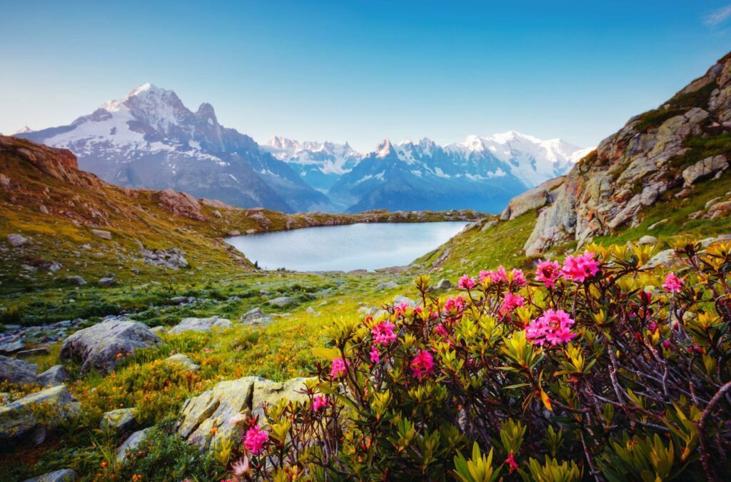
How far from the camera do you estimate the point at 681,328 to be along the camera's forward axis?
9.59ft

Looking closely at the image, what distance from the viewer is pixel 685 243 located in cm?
299

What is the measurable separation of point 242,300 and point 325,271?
3983 cm

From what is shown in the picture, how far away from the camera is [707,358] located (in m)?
2.12

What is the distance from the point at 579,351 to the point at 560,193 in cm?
3204

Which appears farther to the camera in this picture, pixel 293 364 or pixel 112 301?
pixel 112 301

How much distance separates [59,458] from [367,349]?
17.4 ft

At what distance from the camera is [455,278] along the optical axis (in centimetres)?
2497

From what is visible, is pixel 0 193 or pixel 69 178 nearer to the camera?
pixel 0 193

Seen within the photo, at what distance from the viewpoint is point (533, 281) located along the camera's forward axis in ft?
10.9

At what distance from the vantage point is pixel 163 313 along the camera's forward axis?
19.0 metres

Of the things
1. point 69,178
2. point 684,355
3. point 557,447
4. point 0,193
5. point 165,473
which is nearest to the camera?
point 557,447

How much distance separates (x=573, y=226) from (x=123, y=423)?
29677 millimetres

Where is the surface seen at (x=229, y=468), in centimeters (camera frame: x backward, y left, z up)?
(-290, 136, -228)

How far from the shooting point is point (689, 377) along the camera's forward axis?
2318 mm

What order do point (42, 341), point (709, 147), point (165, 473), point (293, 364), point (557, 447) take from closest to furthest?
point (557, 447), point (165, 473), point (293, 364), point (42, 341), point (709, 147)

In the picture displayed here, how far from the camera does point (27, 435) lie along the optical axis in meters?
4.71

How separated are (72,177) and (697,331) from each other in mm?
76559

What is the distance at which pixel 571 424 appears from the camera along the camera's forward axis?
2.12 metres

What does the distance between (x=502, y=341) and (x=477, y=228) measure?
1915 inches

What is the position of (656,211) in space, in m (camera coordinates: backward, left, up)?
(-16.88, -16.94, 1.70)

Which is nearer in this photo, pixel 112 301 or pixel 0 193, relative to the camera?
pixel 112 301

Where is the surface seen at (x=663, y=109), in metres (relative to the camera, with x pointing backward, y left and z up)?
(-22.58, -23.22, 10.23)
